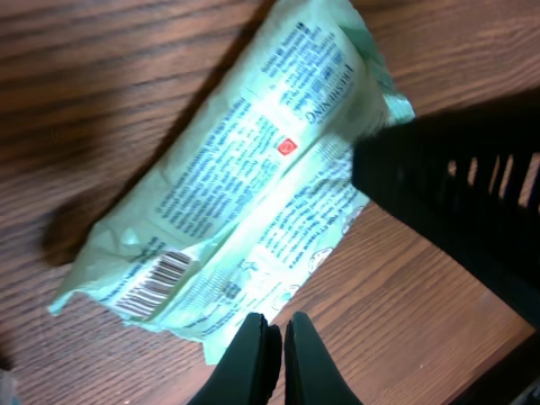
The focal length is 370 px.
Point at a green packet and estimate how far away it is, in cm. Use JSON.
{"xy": [205, 249], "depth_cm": 11.2}
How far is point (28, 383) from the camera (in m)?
0.126
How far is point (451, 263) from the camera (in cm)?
23.1
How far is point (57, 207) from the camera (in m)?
0.110
